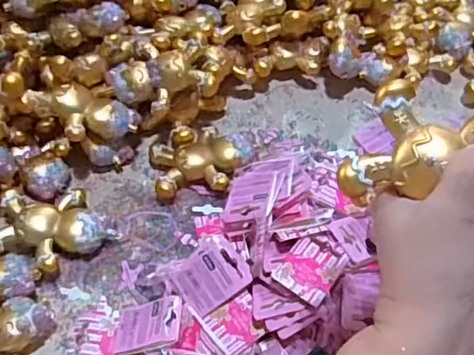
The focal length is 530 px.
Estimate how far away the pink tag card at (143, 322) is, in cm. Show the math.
Edge pixels: (114, 335), (181, 317)
Physical size ≈ 6.0 cm
Size in pixels = √((181 - 114)² + (335 - 317)²) = 69 px
Depth = focal length · physical size / size in pixels = 530 · 6.0 / 69 = 46.1 cm
